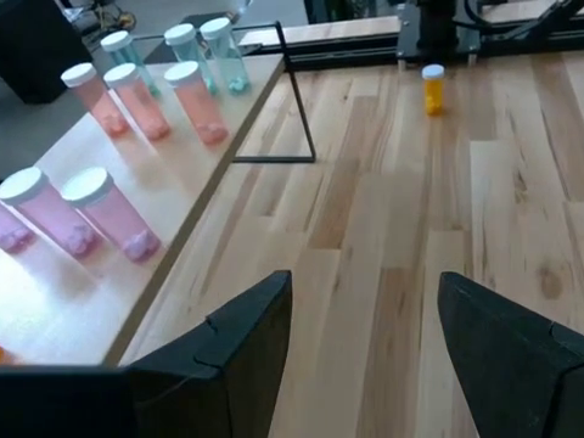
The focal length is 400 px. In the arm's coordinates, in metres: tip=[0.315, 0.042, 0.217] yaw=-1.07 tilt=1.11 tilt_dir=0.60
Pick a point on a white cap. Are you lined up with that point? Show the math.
White cap: pixel (86, 187)
Spot straight below the gripper: below the image
Gap right in the image ≈ -0.150 m
Gap up in the image ≈ 0.095 m
Image right, in the arm's axes = (cos(yaw), sin(yaw)) = (cos(-1.07), sin(-1.07)) = (0.480, -0.877)
Image up, in the arm's axes = (-sin(yaw), cos(yaw)) = (0.877, 0.480)
Move = gap right × image right + gap up × image up = -0.150 × (0.480, -0.877) + 0.095 × (0.877, 0.480) = (0.011, 0.177) m
New position = tip + move = (0.315, 0.042) + (0.011, 0.177) = (0.326, 0.219) m
Distance to move = √(0.011² + 0.177²) = 0.177 m
Lined up (within 0.02 m)? 0.177 ≥ 0.02, so no
